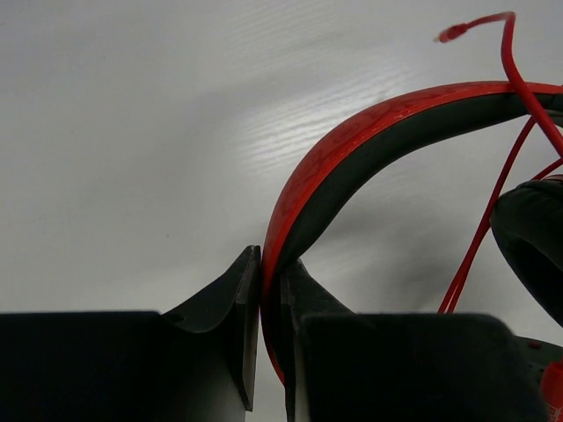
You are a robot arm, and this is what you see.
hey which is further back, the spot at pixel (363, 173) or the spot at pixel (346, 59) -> The spot at pixel (346, 59).
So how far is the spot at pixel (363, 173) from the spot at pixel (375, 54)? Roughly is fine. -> 19 cm.
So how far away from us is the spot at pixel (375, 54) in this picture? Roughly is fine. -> 25 cm.
